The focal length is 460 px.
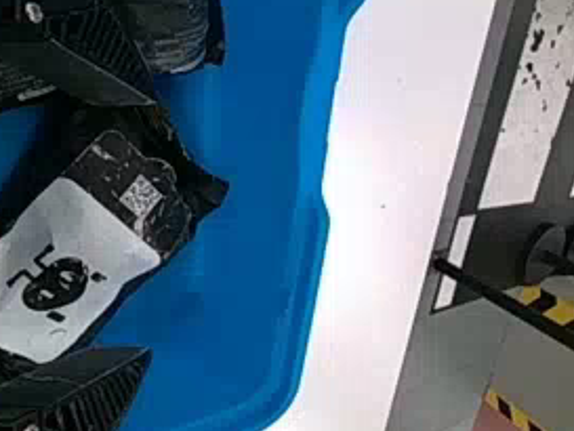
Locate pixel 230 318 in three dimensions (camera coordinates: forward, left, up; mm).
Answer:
(247, 30, -56)

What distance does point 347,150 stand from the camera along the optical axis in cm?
29.3

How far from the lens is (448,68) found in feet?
1.03

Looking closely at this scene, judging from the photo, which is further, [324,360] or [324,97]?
[324,360]

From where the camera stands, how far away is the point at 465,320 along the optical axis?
6.606ft

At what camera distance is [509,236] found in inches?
76.88

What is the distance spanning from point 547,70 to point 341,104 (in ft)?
5.64

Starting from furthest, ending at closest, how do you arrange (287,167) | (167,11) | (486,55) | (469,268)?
1. (469,268)
2. (486,55)
3. (287,167)
4. (167,11)

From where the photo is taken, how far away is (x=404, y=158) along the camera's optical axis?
323mm

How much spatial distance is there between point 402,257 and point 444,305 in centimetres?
165.2

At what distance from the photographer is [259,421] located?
22.8 centimetres

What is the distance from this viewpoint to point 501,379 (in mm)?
2312

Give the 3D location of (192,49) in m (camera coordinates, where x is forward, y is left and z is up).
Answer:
(0.194, 0.039, 0.070)

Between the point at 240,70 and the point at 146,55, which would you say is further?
the point at 240,70

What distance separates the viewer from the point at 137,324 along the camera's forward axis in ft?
0.84

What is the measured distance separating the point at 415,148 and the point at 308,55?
170 mm

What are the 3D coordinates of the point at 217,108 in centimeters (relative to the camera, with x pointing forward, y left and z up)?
(22.6, 3.4, 5.3)

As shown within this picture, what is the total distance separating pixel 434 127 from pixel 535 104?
162.9 centimetres

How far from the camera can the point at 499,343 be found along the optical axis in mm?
2284

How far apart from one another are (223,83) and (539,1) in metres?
1.66

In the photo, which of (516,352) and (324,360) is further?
(516,352)

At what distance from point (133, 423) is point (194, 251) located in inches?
3.60

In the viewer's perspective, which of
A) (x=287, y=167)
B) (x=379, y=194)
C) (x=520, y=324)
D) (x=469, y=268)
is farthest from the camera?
(x=520, y=324)
